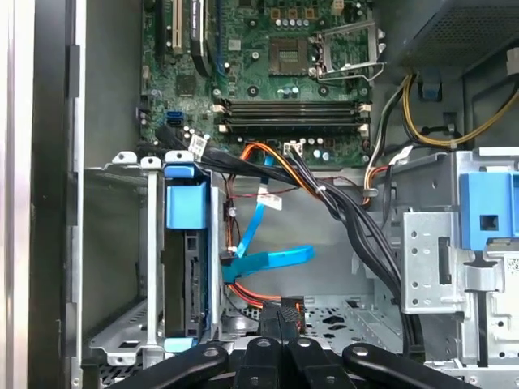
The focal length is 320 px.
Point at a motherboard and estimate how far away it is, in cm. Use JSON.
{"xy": [233, 68], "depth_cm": 34.3}
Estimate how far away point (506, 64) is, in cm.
28.3
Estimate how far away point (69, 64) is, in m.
0.19
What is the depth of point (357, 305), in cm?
34.0
